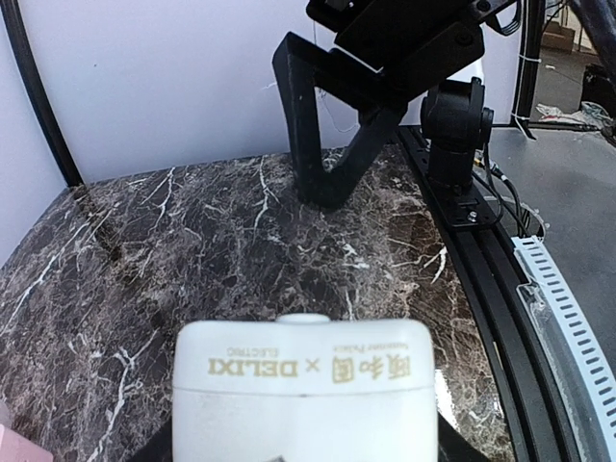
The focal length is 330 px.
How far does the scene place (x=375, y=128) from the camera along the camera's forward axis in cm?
13.4

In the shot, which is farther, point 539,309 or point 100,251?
point 100,251

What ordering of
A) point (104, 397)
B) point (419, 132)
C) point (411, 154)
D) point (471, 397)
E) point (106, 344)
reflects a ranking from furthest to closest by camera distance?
point (419, 132) > point (411, 154) > point (106, 344) > point (104, 397) > point (471, 397)

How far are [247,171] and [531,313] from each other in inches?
17.52

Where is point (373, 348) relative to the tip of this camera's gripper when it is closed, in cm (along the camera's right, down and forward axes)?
(1.2, -3.1, -3.2)

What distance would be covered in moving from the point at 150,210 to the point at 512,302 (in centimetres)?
49.8

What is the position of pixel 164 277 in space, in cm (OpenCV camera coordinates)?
(-15.9, 5.3, 36.3)

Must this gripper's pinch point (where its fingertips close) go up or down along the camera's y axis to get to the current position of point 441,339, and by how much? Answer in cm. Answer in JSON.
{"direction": "down", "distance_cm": 4.0}

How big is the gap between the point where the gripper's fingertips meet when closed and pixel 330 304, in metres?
0.220

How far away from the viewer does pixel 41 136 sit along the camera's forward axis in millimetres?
568

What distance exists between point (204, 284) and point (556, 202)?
484 mm

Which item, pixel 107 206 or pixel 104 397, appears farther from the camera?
pixel 107 206

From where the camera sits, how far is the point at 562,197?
1.251 feet

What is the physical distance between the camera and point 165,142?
2.099ft

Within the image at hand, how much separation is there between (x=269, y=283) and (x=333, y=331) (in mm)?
283

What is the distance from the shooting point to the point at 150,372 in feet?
0.885

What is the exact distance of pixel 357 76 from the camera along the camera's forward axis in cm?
13.6

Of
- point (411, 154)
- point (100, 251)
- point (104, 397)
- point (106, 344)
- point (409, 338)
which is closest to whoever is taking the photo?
point (409, 338)

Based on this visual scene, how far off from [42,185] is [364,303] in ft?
2.329

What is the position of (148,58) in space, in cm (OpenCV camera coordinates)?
(-28.6, -32.9, 52.0)

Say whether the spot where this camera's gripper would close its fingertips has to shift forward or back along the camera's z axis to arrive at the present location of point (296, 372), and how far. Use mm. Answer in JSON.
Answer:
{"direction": "back", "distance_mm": 33}

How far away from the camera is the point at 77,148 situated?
2.099ft

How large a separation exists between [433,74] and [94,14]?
0.652 m

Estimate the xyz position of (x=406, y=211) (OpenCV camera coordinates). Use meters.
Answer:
(0.135, -0.027, 0.403)

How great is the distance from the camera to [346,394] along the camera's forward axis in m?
0.057

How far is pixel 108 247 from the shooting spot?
42.1cm

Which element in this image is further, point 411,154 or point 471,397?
point 411,154
